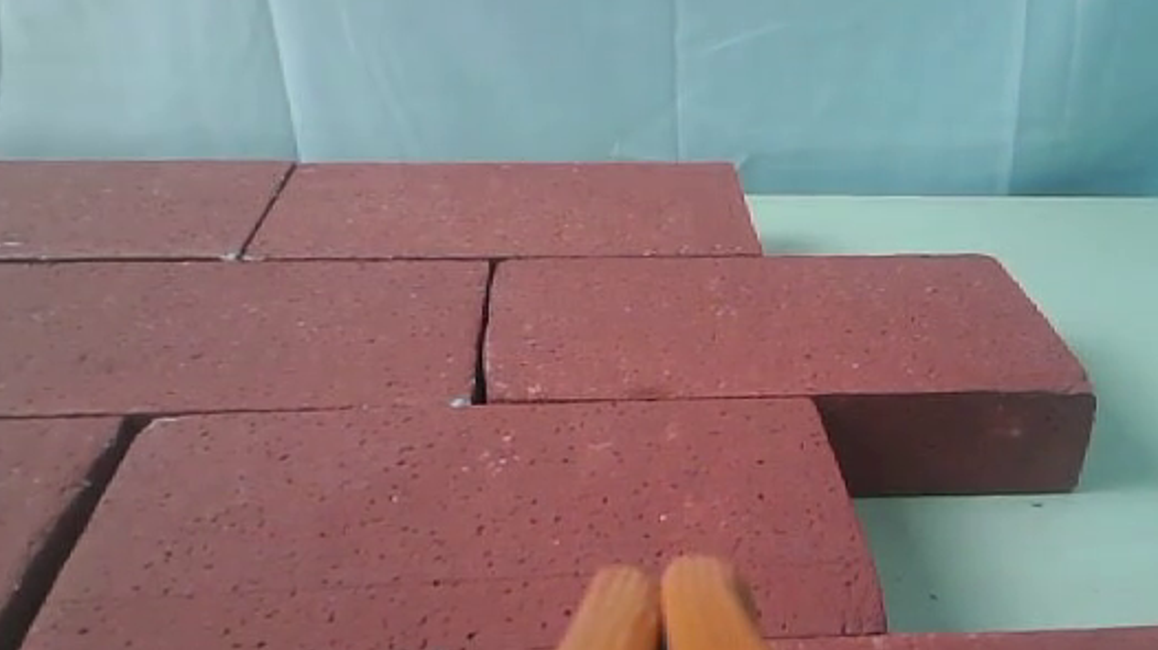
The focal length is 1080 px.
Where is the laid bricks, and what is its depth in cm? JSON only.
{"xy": [496, 516], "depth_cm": 33.8}
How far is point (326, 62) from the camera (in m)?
0.67
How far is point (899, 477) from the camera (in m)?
0.43
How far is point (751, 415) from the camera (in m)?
0.39
